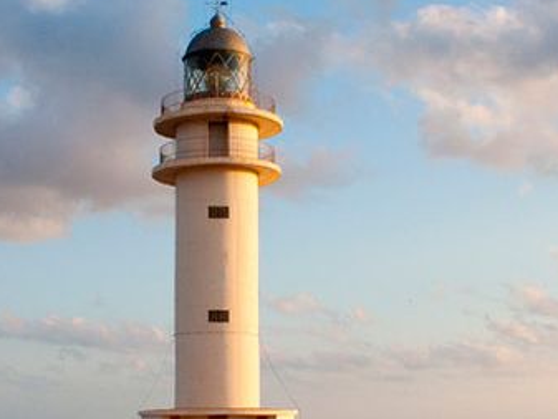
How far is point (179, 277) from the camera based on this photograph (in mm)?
32214

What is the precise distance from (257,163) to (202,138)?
76.2 inches

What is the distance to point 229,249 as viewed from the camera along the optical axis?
1265 inches

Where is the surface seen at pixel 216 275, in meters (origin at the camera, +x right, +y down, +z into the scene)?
(-1.86, 1.95, 31.89)

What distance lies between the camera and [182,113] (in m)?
32.7

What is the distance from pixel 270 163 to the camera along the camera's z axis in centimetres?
3315

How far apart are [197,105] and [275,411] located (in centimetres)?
939

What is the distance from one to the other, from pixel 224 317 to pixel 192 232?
270 cm

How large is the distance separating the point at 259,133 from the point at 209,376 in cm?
781

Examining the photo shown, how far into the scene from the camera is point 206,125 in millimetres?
33206

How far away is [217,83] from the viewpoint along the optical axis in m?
33.7

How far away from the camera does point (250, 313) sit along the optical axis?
105 ft

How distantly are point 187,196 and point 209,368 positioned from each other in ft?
17.2

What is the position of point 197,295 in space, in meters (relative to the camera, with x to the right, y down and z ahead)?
(-2.39, 2.53, 31.82)

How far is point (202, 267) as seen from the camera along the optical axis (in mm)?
31970

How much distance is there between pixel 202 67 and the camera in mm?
33967

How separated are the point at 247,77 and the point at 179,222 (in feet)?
17.2

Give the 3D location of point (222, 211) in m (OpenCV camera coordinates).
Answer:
(-1.69, 0.05, 32.43)
